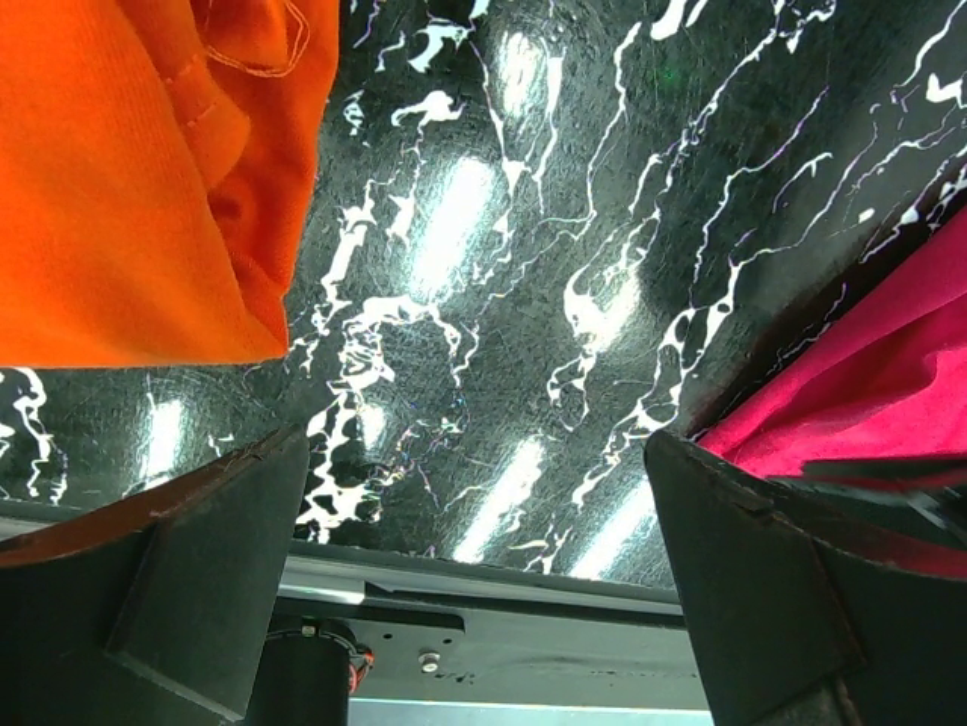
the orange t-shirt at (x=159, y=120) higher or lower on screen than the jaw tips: higher
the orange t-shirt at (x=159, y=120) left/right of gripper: left
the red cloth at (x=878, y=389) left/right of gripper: right
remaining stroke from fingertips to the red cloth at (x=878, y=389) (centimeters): 8.4
